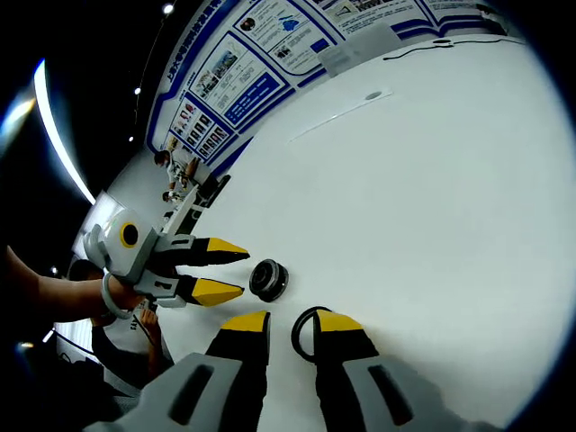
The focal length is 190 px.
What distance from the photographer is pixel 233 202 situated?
1.561 ft

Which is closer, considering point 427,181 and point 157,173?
point 427,181

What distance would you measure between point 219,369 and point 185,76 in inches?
124.39

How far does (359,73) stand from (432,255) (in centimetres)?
72.9

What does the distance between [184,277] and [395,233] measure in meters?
0.20

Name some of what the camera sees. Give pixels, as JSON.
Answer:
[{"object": "loose black rubber ring", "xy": [308, 327]}]

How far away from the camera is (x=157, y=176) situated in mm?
3605

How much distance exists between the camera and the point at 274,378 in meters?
0.12

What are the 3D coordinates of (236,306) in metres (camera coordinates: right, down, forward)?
(-0.070, 0.106, 0.217)

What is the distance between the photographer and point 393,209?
0.492ft

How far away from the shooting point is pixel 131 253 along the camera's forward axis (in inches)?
5.76

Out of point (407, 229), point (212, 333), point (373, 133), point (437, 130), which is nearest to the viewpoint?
point (407, 229)

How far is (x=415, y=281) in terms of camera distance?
0.343ft

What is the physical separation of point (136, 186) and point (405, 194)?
493.2 centimetres

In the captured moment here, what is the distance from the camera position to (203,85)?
194.4 centimetres

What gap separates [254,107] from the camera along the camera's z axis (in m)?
2.19

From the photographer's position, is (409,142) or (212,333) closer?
(409,142)

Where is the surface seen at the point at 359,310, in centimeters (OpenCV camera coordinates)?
(4.9, 6.4, 12.1)
